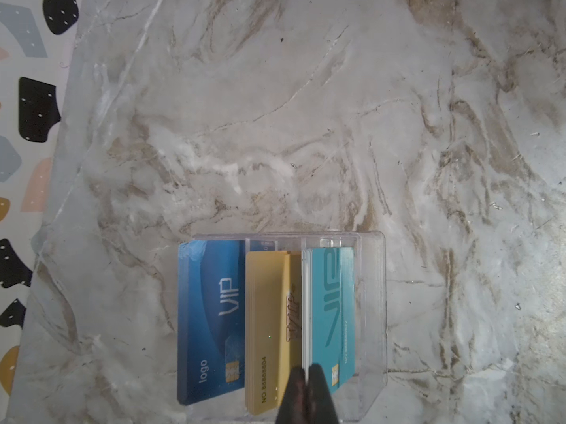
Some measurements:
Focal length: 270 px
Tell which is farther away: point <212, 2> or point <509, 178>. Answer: Point <212, 2>.
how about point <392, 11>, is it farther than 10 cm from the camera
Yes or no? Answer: Yes.
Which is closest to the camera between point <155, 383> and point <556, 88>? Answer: Point <556, 88>.
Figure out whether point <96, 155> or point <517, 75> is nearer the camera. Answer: Point <517, 75>.
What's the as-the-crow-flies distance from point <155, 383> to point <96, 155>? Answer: 20.5 cm.
